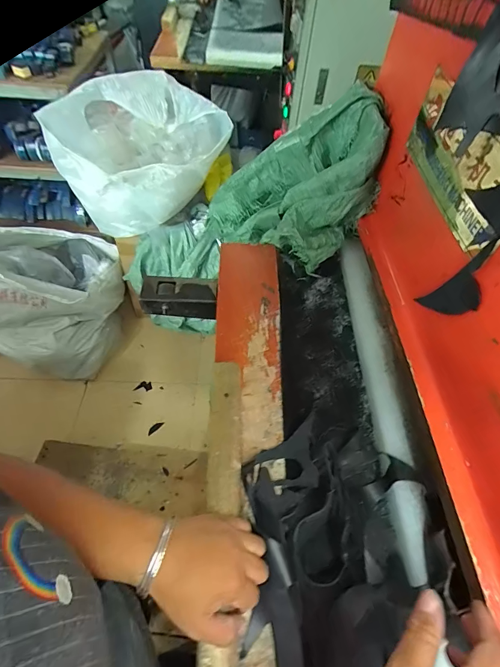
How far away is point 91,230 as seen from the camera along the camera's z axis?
136.8 cm

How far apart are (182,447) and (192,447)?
3.8cm

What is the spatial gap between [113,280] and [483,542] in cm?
137.2

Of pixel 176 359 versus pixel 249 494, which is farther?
pixel 176 359

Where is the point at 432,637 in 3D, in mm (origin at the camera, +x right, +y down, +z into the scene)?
(133, 220, 254)

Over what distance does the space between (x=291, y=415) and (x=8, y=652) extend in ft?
1.255

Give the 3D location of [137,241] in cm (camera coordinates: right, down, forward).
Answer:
(-42.3, -34.8, 132.5)

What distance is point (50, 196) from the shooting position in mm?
1327

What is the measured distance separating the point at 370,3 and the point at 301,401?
1.099 metres

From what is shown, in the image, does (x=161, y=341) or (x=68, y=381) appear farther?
(x=161, y=341)

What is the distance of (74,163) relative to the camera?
934 millimetres

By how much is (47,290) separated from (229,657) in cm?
127.0

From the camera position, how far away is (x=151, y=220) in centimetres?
118.9

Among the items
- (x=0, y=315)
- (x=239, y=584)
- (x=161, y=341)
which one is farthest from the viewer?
(x=161, y=341)

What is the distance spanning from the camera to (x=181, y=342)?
5.636 feet

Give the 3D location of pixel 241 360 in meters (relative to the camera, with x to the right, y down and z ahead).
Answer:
(-0.013, 0.043, 0.555)

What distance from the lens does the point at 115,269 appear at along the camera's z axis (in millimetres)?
1397

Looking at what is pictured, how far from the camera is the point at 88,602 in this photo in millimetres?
226

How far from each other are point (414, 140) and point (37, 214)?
138.7 centimetres

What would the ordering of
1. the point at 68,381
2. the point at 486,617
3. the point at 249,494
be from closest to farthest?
the point at 486,617
the point at 249,494
the point at 68,381

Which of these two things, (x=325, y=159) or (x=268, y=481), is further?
(x=325, y=159)

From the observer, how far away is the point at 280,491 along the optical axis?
0.443 metres

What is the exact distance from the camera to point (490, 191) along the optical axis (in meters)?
0.364
